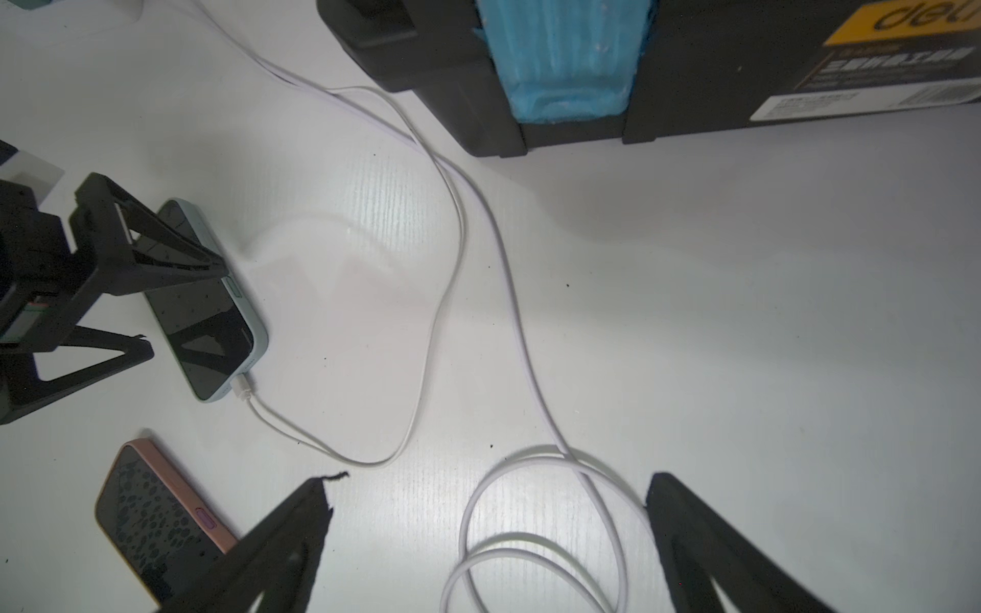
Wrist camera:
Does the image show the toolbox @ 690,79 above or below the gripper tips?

above

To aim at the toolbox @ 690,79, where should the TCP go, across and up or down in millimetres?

right 80mm, up 101mm

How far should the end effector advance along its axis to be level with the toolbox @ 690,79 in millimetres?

97mm

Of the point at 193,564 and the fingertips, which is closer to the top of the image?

the fingertips

